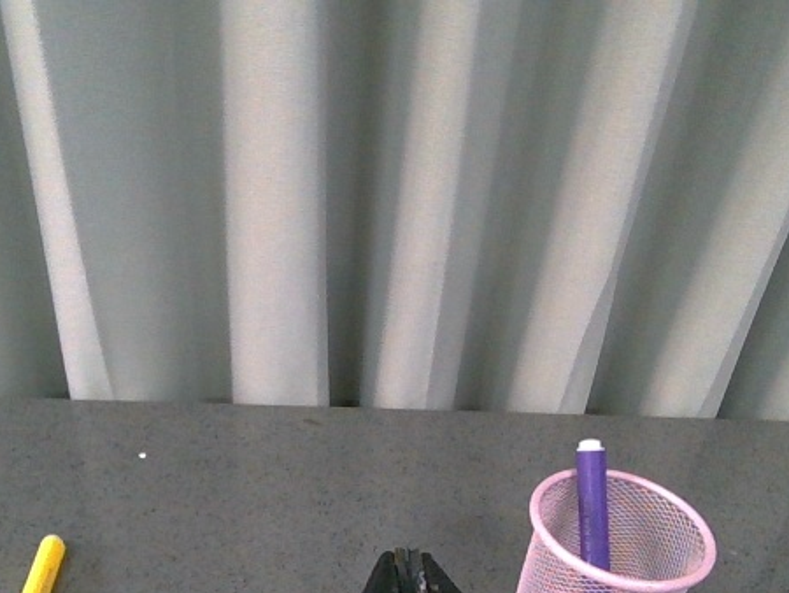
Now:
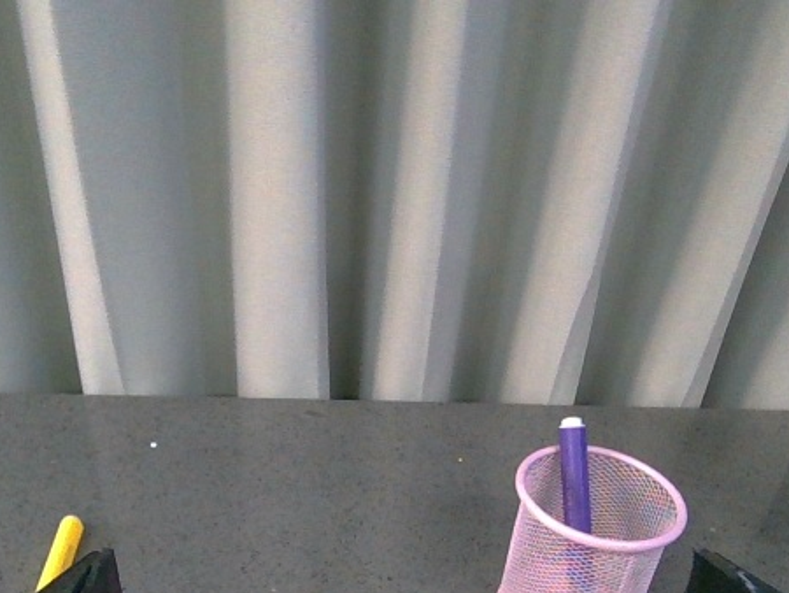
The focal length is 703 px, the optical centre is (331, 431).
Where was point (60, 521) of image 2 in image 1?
[41, 541]
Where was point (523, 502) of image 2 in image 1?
[537, 532]
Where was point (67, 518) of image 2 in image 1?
[48, 537]
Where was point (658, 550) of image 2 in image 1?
[683, 590]
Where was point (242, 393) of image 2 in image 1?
[237, 400]
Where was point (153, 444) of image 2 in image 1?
[142, 455]
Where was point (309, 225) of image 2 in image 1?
[308, 224]
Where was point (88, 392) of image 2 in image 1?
[75, 396]
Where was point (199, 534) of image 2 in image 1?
[188, 555]
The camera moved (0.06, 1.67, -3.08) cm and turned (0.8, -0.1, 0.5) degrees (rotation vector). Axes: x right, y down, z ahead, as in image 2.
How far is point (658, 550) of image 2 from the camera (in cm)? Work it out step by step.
Same point in image 1: (683, 590)
Lens distortion: small
Without the rotation = (683, 590) rotated by (-0.8, 0.1, -0.5) degrees = (687, 597)
Disparity in y = 597 - 550 = 47 px
Pixels from centre = 597 - 431 = 166 px
Depth = (focal length × move down - pixels from centre × move ahead) / disparity = (703 × 1.67 - 166 × (-3.08)) / 47 = (1174.01 - (-511.28)) / 47 = 1685.29 / 47 = 35.9 cm
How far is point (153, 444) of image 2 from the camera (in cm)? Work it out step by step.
Same point in image 1: (142, 455)
Lens distortion: small
Without the rotation = (142, 455) rotated by (-0.8, 0.1, -0.5) degrees = (143, 466)
Disparity in y = 466 - 444 = 22 px
Pixels from centre = 466 - 431 = 35 px
Depth = (focal length × move down - pixels from centre × move ahead) / disparity = (703 × 1.67 - 35 × (-3.08)) / 22 = (1174.01 - (-107.8)) / 22 = 1281.81 / 22 = 58.3 cm
